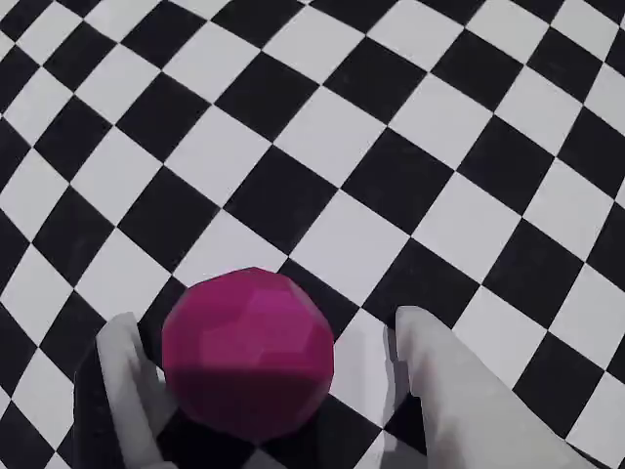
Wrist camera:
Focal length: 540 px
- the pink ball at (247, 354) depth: 3.4 inches
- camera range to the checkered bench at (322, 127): 5.2 inches
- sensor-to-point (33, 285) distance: 4.7 inches
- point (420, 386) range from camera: 3.8 inches
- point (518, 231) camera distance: 4.9 inches
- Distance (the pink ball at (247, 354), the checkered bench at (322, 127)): 2.6 inches
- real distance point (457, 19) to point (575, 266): 3.0 inches
